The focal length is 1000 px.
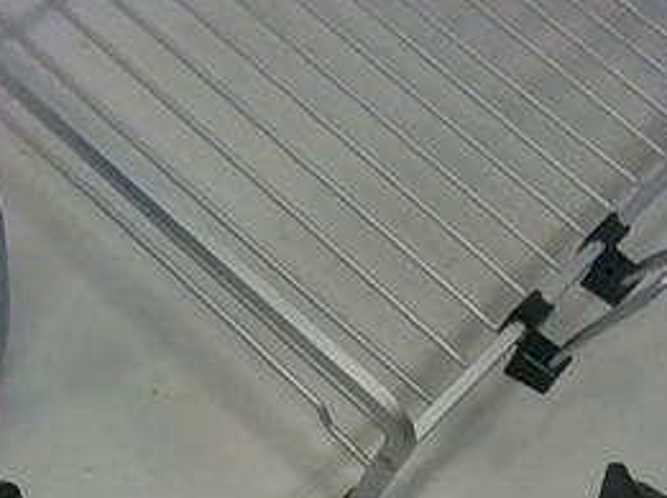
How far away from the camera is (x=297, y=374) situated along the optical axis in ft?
1.477

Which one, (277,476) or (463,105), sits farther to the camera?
(463,105)

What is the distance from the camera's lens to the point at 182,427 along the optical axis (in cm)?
42.7

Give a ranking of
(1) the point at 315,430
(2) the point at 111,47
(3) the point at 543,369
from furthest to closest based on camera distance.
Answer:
(2) the point at 111,47, (1) the point at 315,430, (3) the point at 543,369

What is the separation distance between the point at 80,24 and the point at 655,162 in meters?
0.314

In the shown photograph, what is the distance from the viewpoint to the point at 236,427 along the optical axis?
0.431 metres

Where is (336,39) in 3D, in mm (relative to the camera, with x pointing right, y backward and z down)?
(2, -560, -112)

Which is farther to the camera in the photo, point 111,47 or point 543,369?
point 111,47

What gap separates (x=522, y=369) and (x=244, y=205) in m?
0.166

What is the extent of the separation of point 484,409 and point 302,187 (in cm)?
14.3

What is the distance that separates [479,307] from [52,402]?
8.03 inches

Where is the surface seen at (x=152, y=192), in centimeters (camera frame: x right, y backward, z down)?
(-6.6, -37.2, -2.0)

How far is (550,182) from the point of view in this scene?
1.757ft

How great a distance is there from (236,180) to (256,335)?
3.37 inches

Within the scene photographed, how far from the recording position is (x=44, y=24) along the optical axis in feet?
1.743

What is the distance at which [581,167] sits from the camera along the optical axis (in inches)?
21.45

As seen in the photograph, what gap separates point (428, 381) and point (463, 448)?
0.036m

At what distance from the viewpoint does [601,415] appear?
0.468 meters

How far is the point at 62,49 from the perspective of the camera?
524mm

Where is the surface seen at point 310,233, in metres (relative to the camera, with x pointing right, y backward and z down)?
(-0.011, -0.492, -0.006)

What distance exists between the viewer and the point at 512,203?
1.717ft

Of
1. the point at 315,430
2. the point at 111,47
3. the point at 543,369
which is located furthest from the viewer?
the point at 111,47

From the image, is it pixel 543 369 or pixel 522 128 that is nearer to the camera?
pixel 543 369
